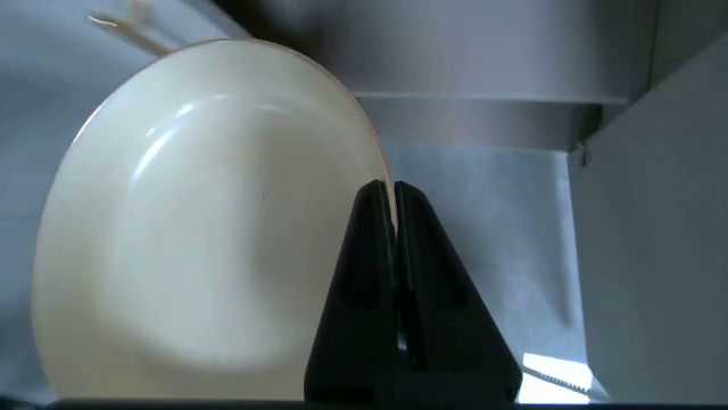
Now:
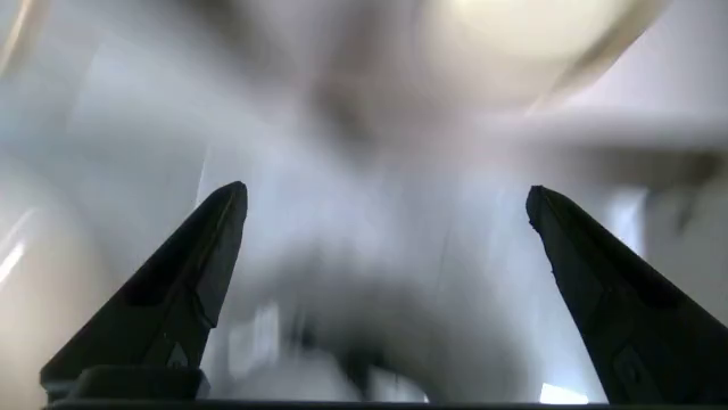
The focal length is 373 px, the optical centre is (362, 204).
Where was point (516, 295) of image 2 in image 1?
[488, 235]
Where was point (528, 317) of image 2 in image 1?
[497, 252]
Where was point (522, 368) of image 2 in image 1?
[494, 293]
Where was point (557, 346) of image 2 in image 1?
[521, 274]
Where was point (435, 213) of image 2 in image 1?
[420, 173]
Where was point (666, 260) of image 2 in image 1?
[580, 193]
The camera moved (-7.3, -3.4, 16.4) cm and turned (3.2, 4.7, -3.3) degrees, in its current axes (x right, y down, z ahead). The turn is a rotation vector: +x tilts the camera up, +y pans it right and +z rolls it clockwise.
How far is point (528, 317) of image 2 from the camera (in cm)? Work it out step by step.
Same point in image 1: (497, 252)
Lens distortion: small
With the camera's turn undone = (497, 252) rotated by (-3.2, -4.7, 3.3) degrees = (461, 279)
Parallax in x = 461 − 528 = -67 px
Pixels from centre = 461 − 362 = 99 px
Depth = (focal length × move right − pixels from centre × move ahead) / parallax = (373 × (-7.3) − 99 × 16.4) / (-67) = (-2722.9 − 1623.6) / (-67) = -4346.5 / (-67) = 64.9 cm
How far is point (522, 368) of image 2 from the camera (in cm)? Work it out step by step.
Same point in image 1: (494, 293)
Lens distortion: small
With the camera's turn undone = (494, 293) rotated by (-3.2, -4.7, 3.3) degrees = (456, 319)
Parallax in x = 456 − 522 = -66 px
Pixels from centre = 456 − 362 = 94 px
Depth = (focal length × move right − pixels from centre × move ahead) / parallax = (373 × (-7.3) − 94 × 16.4) / (-66) = (-2722.9 − 1541.6) / (-66) = -4264.5 / (-66) = 64.6 cm
